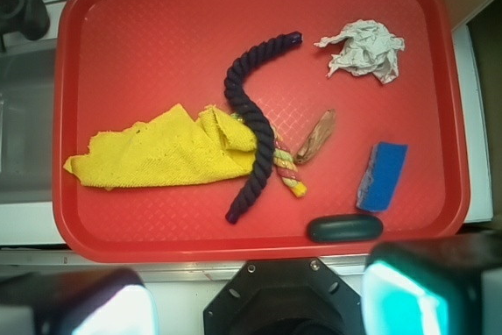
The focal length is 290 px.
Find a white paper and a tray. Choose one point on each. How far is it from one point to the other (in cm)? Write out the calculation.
White paper: pixel (364, 49), depth: about 28.0 cm
Tray: pixel (144, 47), depth: about 30.0 cm
Gap in the image plane: about 22.7 cm
Depth gap = 30.0 - 28.0 = 2.0 cm
Distance = sqrt(gap in the image plane^2 + depth gap^2) = sqrt(22.7^2 + 2.0^2) = 22.8 cm
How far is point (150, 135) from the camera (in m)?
0.276
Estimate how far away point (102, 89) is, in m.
0.296
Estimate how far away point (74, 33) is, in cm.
29.3
